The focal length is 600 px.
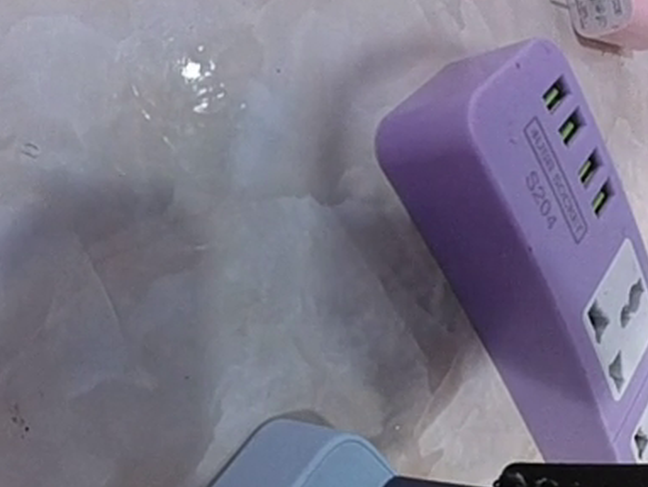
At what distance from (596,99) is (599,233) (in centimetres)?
8.6

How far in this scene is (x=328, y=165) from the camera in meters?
0.14

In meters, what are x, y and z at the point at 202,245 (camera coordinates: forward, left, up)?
(0.118, 0.024, 0.000)

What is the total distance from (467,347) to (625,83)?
0.470 ft

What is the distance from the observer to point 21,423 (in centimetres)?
9.6

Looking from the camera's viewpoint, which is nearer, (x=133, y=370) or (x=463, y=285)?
(x=133, y=370)

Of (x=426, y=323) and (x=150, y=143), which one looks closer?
(x=150, y=143)

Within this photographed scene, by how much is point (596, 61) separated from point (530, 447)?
0.473ft

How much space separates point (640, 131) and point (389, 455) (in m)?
0.18

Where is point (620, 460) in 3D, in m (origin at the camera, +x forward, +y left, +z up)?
(0.151, -0.086, -0.061)

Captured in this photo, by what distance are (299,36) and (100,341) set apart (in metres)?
0.08

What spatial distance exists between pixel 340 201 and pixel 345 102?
0.02 meters

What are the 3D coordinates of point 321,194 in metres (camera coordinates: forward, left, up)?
(0.135, 0.001, 0.011)

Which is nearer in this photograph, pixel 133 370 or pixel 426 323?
pixel 133 370

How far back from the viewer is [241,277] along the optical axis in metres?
0.12

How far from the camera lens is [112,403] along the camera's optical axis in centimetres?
10.6

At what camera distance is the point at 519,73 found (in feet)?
0.43

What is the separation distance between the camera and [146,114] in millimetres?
113

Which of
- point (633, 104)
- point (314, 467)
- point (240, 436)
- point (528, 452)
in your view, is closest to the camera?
point (314, 467)

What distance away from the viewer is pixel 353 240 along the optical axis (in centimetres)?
13.9

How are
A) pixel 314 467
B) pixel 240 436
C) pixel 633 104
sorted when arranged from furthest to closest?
pixel 633 104 → pixel 240 436 → pixel 314 467

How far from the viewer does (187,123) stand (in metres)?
0.12

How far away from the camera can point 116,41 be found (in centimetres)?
11.0
